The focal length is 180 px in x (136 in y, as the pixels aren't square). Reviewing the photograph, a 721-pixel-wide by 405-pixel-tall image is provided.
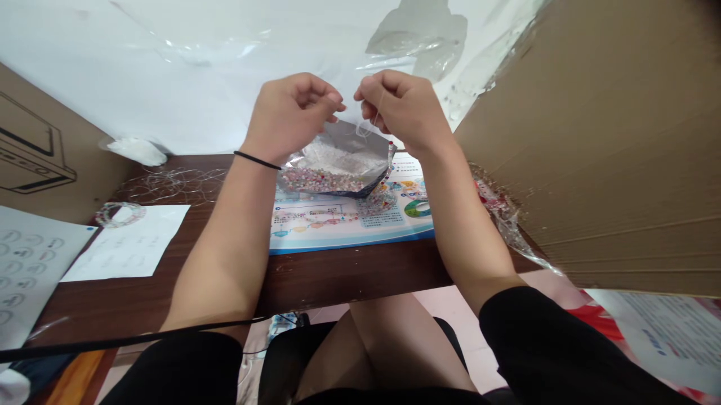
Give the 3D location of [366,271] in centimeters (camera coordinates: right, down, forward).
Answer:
(1.3, 13.8, 27.3)

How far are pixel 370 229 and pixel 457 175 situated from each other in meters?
0.186

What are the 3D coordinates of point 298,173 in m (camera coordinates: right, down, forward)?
(-0.123, -0.083, 0.370)

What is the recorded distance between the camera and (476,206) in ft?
0.653

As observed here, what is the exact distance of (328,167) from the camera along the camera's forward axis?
0.394m

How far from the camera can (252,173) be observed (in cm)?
15.9

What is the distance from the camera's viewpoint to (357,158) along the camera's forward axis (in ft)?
1.218

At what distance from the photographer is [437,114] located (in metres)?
0.163

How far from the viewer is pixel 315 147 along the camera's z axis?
382 millimetres

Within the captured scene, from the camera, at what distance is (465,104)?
1.169 feet

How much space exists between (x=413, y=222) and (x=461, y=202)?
14.4 cm

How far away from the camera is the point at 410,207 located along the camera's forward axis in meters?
0.351

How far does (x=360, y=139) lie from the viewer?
1.155 feet

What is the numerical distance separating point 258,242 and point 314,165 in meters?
0.261

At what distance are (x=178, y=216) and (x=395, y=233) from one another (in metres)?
0.355

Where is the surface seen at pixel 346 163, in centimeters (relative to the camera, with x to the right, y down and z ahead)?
(-2.4, -11.4, 38.2)

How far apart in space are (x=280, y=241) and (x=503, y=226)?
407 millimetres
